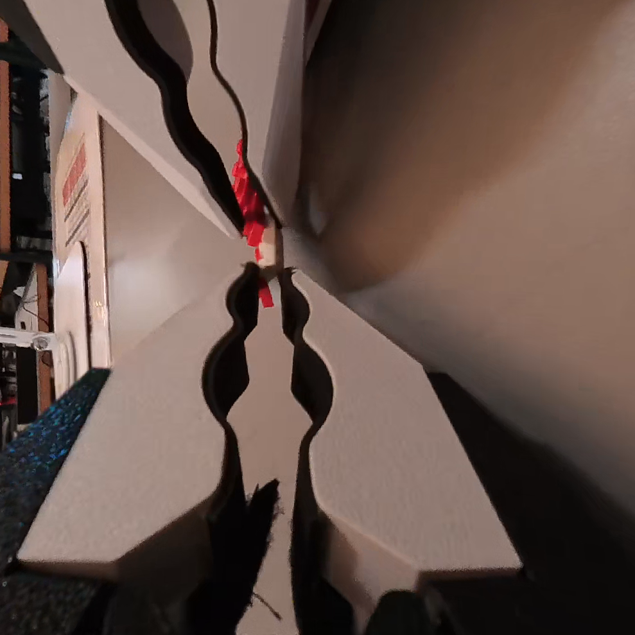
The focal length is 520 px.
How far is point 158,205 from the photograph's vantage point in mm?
285

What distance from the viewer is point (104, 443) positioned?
0.08m

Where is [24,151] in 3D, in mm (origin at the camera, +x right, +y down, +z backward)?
(-1037, -582, -1715)

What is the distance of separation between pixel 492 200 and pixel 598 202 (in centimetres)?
2.1

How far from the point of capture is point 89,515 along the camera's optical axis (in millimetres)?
66

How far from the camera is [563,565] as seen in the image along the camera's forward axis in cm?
6.8

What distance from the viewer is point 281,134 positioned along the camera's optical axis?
0.445 ft

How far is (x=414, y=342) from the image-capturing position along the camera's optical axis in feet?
0.43

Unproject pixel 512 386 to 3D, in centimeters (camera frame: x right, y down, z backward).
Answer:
(3.8, 1.4, -10.9)

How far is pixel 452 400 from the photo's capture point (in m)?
0.09

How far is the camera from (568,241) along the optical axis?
0.10 meters

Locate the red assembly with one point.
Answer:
[250, 201]
